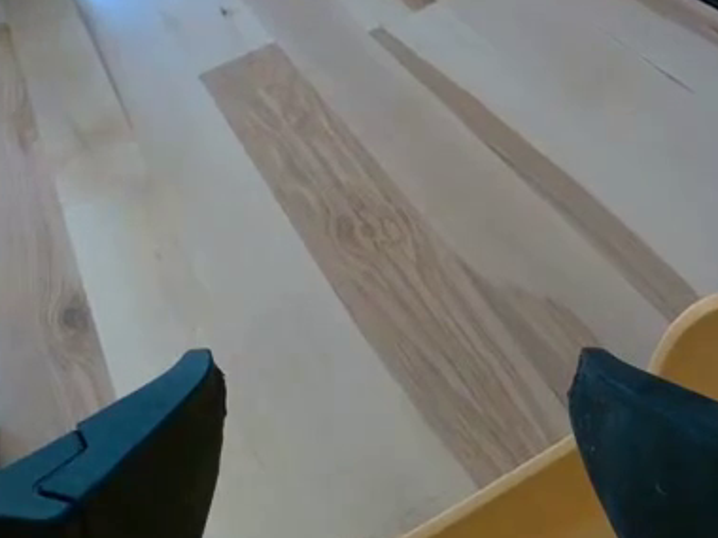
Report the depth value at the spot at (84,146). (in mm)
roughly 306 millimeters
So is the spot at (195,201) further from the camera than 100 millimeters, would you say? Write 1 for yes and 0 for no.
1
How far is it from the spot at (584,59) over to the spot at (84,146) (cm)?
roughly 25.1 centimeters
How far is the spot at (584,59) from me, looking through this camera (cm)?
roughly 29.6 centimeters
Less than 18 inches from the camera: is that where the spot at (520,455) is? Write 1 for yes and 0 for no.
1
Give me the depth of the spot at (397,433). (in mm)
roughly 198 millimeters
